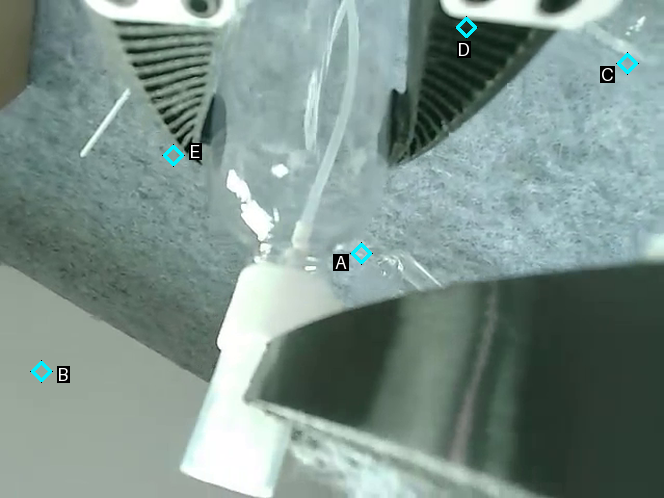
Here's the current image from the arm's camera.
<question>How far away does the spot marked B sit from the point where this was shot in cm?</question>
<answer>About 37.7 cm.</answer>
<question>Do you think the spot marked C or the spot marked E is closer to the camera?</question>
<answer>The spot marked C.</answer>
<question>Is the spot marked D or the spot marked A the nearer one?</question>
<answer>The spot marked D.</answer>
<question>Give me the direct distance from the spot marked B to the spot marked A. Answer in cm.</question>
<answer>About 28.9 cm.</answer>
